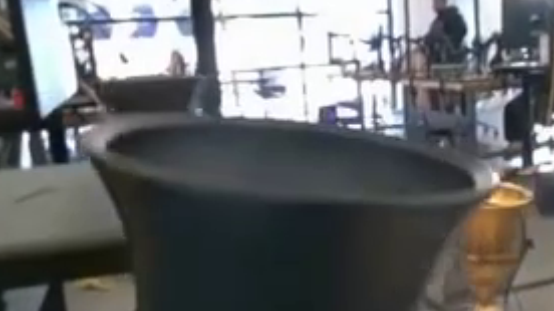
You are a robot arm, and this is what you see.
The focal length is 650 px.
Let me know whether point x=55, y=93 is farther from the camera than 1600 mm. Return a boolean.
false
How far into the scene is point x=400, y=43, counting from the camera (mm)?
approximately 5062 mm
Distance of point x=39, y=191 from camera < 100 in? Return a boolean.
true
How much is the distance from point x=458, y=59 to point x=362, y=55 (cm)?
approximately 76.9 cm
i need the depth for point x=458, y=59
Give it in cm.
approximately 486.8 cm
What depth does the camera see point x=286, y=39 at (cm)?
approximately 512.1 cm
